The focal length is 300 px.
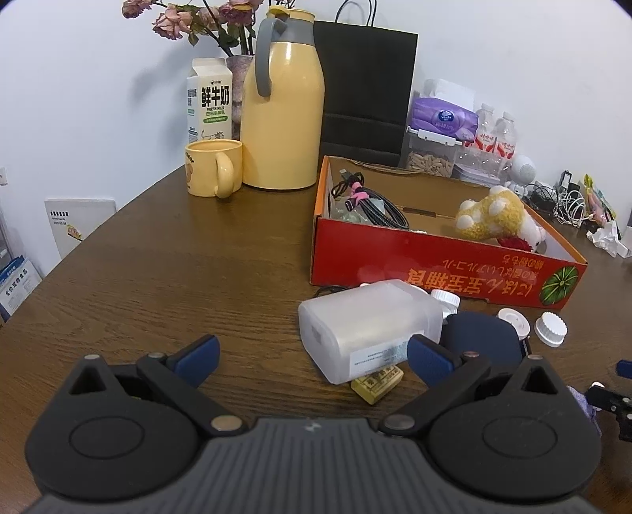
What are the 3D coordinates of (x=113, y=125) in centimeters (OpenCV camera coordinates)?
(-58.6, -40.7, 64.4)

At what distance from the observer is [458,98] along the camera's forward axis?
0.504 metres

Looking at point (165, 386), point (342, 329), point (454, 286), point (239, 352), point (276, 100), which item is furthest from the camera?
point (276, 100)

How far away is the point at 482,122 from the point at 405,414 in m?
0.750

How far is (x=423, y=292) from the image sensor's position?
197 millimetres

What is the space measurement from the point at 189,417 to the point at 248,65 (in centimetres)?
58.7

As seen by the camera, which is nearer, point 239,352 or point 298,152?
point 239,352

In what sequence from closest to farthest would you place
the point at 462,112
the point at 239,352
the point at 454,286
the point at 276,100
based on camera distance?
1. the point at 239,352
2. the point at 454,286
3. the point at 276,100
4. the point at 462,112

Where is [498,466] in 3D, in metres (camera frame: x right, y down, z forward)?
(0.035, 0.039, 0.038)

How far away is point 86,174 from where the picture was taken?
28.68 inches

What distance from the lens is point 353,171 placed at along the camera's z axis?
1.410ft

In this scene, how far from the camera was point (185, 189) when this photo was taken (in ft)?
1.509

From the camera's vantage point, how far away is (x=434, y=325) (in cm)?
17.8

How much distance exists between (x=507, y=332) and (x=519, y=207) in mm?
187

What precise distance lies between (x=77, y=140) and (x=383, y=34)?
36.71 inches

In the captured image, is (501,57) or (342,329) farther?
(501,57)

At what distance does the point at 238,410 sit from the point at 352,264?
0.153 meters

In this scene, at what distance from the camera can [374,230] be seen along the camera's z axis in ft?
0.771

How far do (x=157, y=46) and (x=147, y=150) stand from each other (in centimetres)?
30.1

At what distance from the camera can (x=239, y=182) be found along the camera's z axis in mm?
463

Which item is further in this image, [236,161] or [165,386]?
[236,161]

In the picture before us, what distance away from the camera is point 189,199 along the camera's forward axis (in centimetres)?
42.4

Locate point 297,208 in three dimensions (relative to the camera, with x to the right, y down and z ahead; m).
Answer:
(-0.024, -0.080, 0.423)
